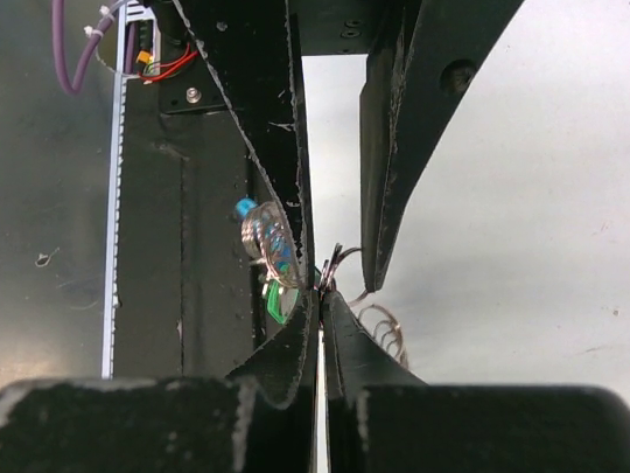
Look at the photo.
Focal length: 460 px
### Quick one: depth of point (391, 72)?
The estimated depth of point (391, 72) from the camera is 11.6 cm.

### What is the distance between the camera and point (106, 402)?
The z-distance from the camera to point (106, 402) is 3.4 cm.

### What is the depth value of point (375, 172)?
The camera is separated from point (375, 172) by 13.8 cm.

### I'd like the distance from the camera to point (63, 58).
Relative to the camera, point (63, 58) sits at a depth of 46.5 cm.

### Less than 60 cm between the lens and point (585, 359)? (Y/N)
Y.

